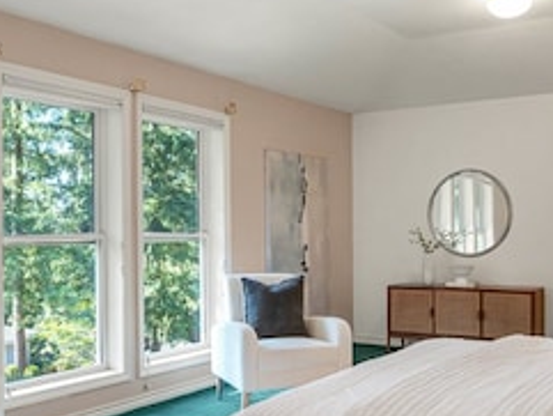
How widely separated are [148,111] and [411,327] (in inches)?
119

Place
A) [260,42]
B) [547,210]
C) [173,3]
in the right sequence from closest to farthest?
1. [173,3]
2. [260,42]
3. [547,210]

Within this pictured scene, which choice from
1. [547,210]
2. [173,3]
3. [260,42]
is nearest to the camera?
[173,3]

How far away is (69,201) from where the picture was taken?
14.5 feet

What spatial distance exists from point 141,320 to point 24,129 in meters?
1.39

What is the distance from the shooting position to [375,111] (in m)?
6.85

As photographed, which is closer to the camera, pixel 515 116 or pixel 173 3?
pixel 173 3

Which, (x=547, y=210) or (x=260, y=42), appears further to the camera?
(x=547, y=210)

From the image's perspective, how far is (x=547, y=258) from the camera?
6006mm

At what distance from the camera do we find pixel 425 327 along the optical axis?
20.0 ft

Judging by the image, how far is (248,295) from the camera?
15.5ft

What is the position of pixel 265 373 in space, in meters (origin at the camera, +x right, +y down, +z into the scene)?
(-0.06, 1.01, 4.26)

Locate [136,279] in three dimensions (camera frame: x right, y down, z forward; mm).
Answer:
(-894, 464, 4564)

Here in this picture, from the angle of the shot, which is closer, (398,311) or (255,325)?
(255,325)

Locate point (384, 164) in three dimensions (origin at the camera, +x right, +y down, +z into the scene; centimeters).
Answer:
(107, -42, 685)

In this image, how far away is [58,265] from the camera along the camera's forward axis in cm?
432

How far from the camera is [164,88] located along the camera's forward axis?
15.9 ft

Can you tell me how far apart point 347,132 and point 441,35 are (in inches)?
68.4

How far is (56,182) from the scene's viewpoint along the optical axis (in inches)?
170

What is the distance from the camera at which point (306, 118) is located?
20.7ft

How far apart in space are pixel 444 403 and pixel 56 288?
118 inches

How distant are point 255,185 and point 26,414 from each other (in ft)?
8.20

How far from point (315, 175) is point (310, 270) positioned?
0.85m
